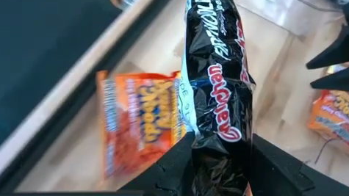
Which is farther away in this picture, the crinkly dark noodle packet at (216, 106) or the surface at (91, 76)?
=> The surface at (91, 76).
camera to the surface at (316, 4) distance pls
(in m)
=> 0.491 metres.
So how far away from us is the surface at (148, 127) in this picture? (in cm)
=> 30.5 centimetres.
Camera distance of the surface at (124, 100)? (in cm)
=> 30.5 centimetres.
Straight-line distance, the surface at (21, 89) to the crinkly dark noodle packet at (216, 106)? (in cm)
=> 32.5 centimetres.
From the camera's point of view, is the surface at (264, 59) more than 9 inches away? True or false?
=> True.
